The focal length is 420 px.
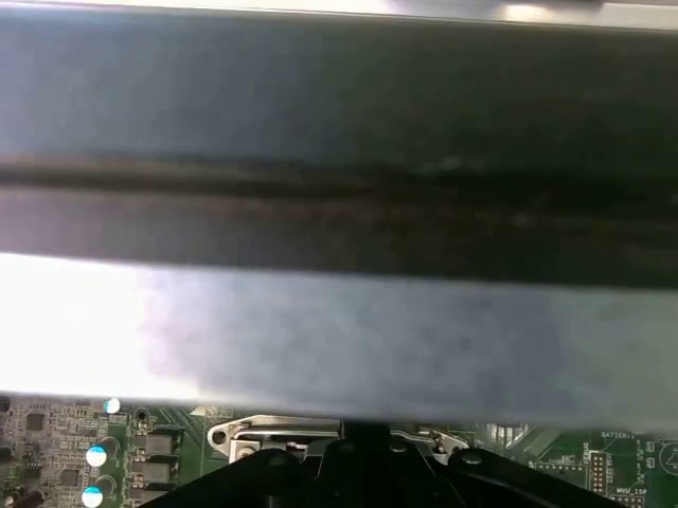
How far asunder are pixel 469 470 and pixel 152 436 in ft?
0.390

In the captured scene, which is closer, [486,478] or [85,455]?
[486,478]

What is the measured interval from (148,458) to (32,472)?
47 mm

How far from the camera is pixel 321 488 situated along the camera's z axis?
3.59 inches

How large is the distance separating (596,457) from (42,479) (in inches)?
8.61

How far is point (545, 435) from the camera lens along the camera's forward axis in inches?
6.44

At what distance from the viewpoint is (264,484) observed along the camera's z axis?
0.093m

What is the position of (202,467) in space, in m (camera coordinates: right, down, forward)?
(-0.053, 0.082, 0.164)

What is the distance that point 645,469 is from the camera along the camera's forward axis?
0.532 ft

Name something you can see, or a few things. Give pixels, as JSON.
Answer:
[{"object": "blurred grey case wall", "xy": [339, 318]}]

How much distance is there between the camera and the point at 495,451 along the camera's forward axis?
0.538 ft

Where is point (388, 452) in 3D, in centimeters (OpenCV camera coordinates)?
(1.4, 5.1, 11.0)

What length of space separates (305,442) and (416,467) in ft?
0.239

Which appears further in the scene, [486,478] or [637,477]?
[637,477]

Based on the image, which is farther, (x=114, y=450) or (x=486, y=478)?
(x=114, y=450)

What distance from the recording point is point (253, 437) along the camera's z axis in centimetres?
16.2

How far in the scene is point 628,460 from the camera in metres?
0.162

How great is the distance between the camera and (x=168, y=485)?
0.161m
